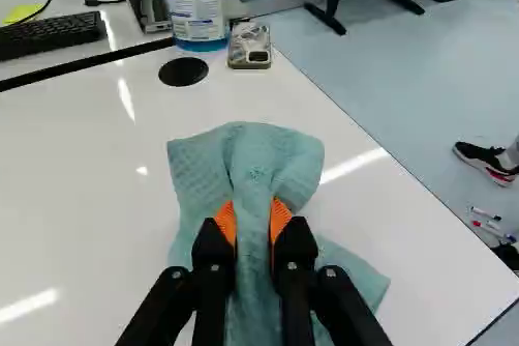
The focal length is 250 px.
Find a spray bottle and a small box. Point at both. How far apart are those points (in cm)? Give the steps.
Spray bottle: pixel (196, 3), depth ≈ 41.6 cm
Small box: pixel (251, 45), depth ≈ 48.0 cm
Difference across the image ≈ 10.1 cm
Depth difference = 48.0 − 41.6 = 6.4 cm
Straight-line distance = √(difference across the image² + depth difference²) = √(10.1² + 6.4²) = 12.0 cm
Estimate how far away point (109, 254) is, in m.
0.256
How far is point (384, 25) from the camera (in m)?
2.182
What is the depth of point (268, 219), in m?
0.154
